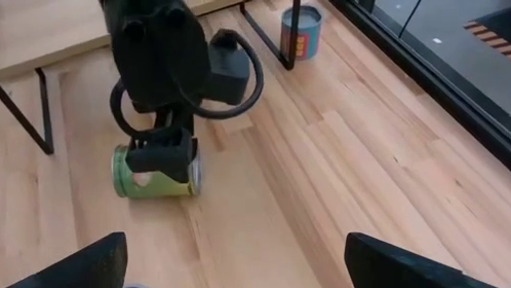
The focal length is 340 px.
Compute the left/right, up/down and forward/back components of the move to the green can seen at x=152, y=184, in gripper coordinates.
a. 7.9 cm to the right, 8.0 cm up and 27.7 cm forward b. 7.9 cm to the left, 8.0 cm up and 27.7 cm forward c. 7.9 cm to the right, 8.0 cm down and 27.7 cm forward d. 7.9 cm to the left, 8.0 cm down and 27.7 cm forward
d
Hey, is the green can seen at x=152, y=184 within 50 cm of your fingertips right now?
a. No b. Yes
b
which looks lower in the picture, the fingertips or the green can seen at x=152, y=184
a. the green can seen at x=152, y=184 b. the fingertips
b
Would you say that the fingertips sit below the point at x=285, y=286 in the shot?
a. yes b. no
b
